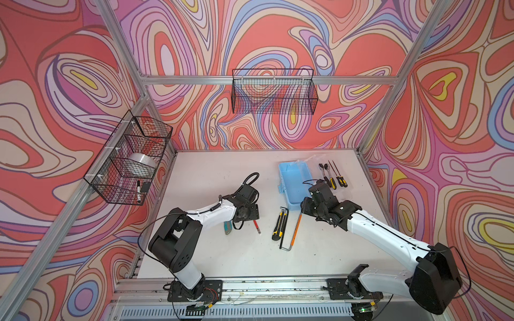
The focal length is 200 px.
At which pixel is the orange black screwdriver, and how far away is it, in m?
(339, 180), 0.947 m
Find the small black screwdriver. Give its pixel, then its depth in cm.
(342, 179), 95.9 cm
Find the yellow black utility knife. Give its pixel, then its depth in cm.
(278, 232), 88.8 cm
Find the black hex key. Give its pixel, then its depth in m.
(287, 216), 0.947 m
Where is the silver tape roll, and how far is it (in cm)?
(139, 159), 74.7 cm
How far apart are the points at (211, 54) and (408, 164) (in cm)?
100.3
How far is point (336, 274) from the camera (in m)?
0.807
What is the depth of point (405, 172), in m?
0.902
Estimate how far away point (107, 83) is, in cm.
73.8
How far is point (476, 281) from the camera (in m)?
0.611
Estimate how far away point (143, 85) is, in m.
0.910
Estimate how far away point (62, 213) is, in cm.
54.7
